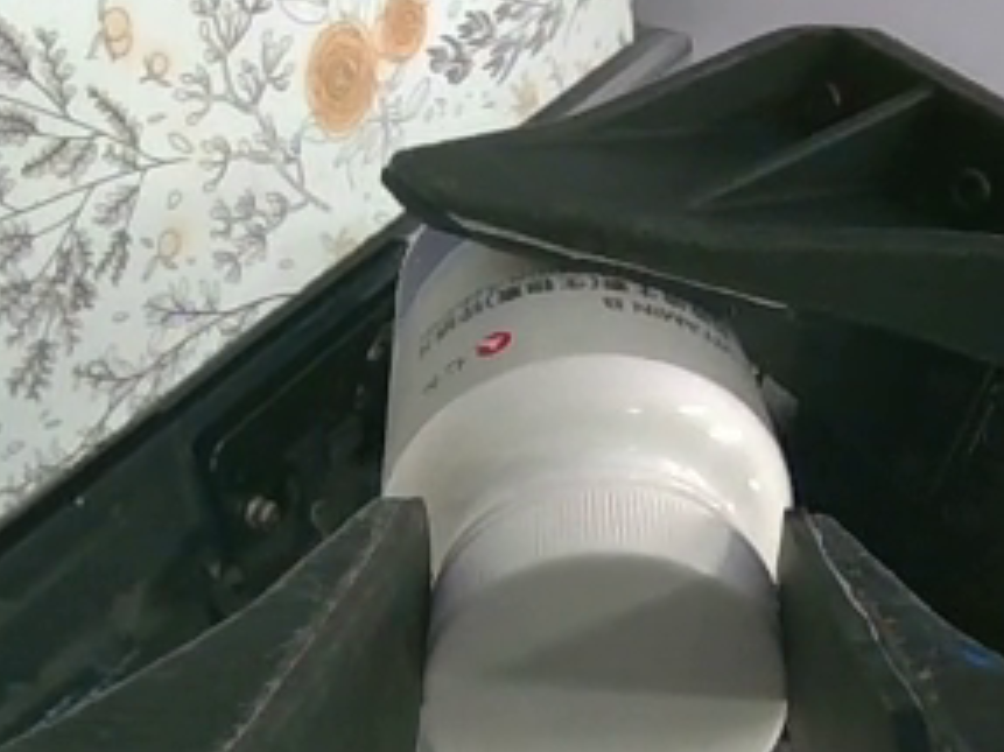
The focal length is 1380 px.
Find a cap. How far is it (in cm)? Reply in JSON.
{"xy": [610, 655], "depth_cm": 13.9}
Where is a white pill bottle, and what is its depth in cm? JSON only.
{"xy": [578, 421], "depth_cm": 15.0}
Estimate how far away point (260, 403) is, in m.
0.474
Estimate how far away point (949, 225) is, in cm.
19.7
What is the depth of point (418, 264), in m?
0.196
